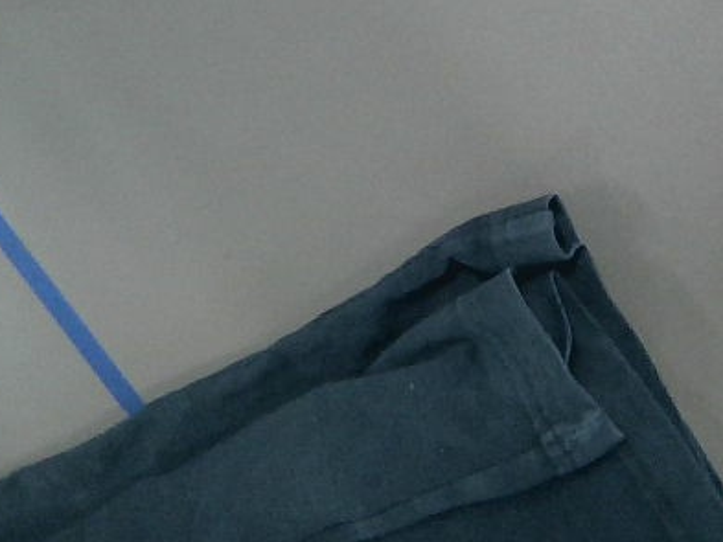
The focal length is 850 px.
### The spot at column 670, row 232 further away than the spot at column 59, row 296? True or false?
False

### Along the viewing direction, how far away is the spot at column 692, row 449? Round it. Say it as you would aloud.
Twenty-eight centimetres

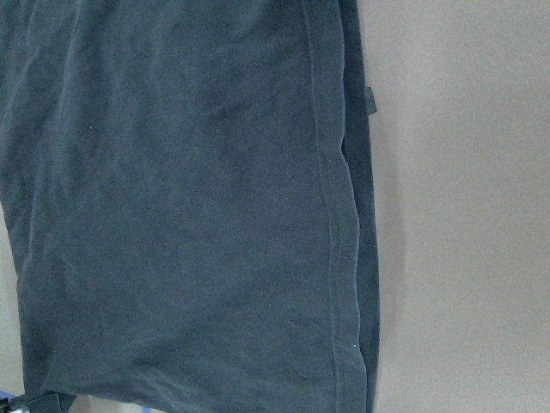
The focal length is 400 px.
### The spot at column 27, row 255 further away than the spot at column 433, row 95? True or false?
True

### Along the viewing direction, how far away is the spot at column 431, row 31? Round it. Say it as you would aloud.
Twenty-three centimetres

